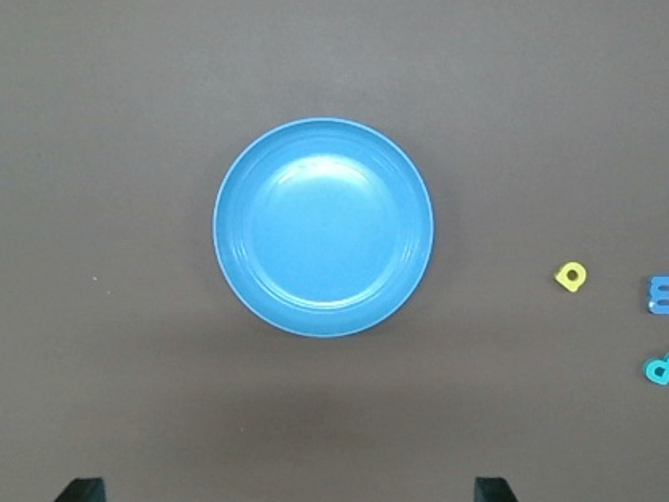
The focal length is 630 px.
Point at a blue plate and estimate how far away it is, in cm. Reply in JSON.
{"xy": [324, 218], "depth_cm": 57.7}
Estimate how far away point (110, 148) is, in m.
0.578
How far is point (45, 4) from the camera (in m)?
0.563
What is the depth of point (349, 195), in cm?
57.4
